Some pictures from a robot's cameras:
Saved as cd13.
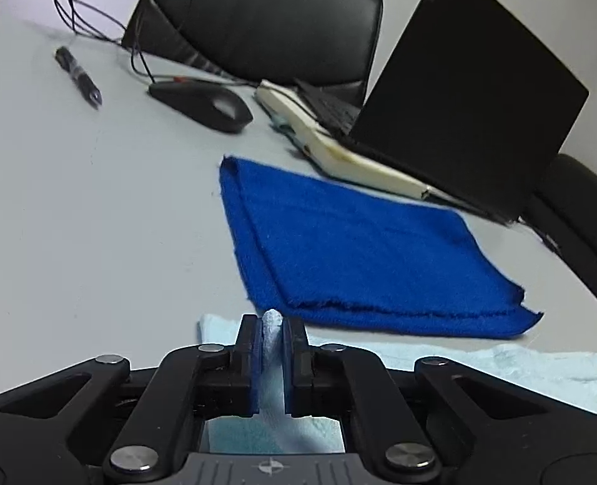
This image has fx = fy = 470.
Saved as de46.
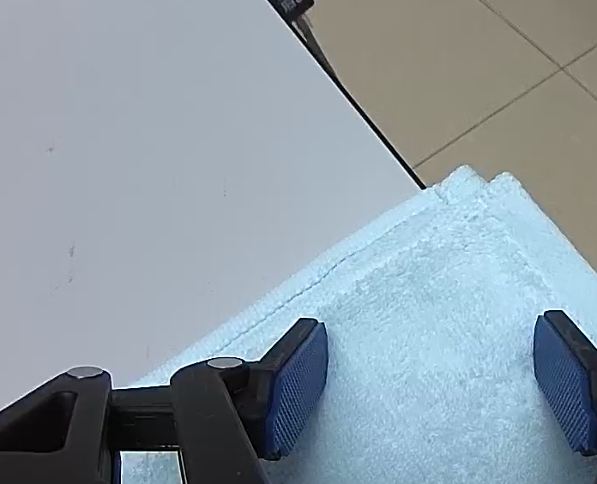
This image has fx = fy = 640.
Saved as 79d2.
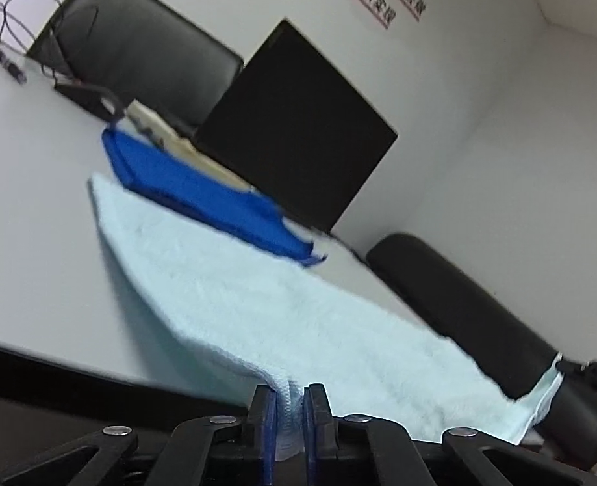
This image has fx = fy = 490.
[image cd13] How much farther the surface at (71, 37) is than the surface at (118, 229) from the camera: 23.5 cm.
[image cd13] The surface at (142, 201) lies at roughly 27.7 cm from the camera.
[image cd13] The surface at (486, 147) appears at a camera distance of 52.4 cm.
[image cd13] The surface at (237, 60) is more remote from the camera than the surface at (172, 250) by 61.8 cm.
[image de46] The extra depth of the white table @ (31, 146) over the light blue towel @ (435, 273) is 6.5 cm.
